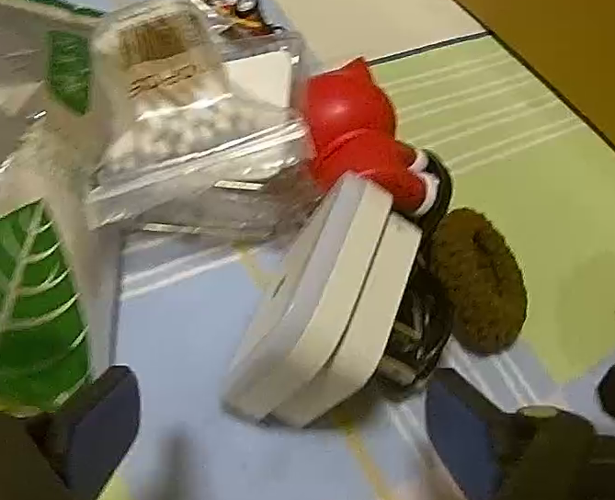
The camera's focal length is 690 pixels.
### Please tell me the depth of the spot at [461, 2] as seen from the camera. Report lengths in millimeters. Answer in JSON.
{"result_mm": 360}

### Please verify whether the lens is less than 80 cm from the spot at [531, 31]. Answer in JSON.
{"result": true}

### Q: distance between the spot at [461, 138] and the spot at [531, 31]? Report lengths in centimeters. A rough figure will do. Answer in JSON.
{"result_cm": 8}

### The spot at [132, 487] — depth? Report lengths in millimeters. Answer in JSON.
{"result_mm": 197}

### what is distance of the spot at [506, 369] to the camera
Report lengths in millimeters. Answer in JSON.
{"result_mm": 236}

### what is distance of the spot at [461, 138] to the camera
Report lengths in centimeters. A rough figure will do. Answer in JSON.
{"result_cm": 30}

